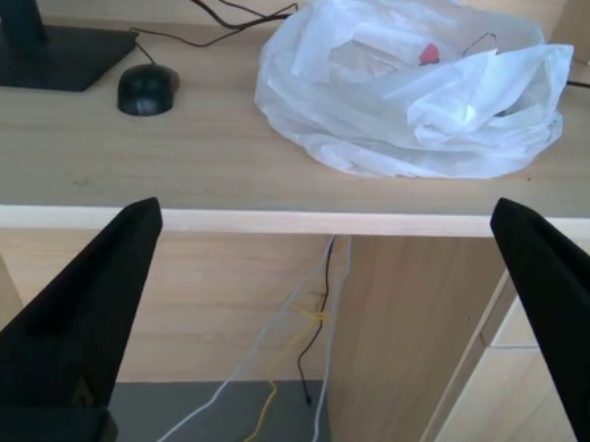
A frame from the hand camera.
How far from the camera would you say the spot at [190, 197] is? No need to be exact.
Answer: 30 centimetres.
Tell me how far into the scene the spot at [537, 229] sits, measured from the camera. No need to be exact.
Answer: 11 centimetres.
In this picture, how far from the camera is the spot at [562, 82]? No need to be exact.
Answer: 36 centimetres.
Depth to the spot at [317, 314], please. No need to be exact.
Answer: 104 centimetres.
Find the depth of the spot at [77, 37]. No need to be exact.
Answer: 55 centimetres.
